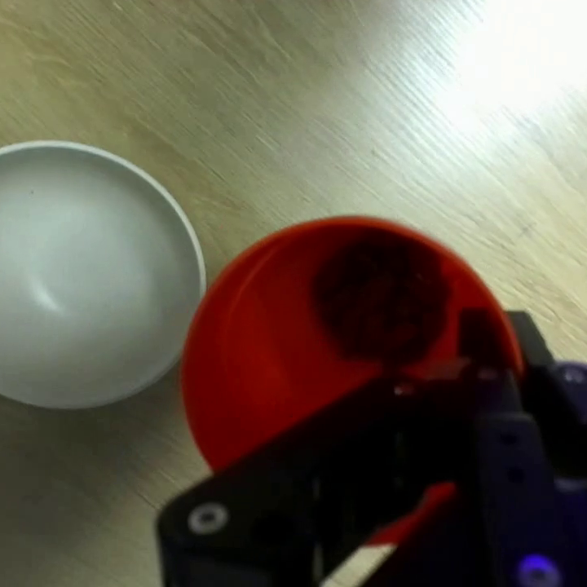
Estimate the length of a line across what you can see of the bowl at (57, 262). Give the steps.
Physical size ≈ 14.9 cm
Edge pixels: (8, 397), (101, 150)
Apparent size = √((101 - 8)² + (397 - 150)²) = 264 px
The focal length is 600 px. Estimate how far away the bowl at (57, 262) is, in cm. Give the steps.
Depth = focal length × physical size / apparent size = 600 × 14.9 / 264 = 33.9 cm
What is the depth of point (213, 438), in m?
0.169
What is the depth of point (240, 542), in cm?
8.4
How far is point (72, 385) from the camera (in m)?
0.360
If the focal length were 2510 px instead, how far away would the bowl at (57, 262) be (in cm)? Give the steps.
Depth = focal length × physical size / apparent size = 2510 × 14.9 / 264 = 141.7 cm
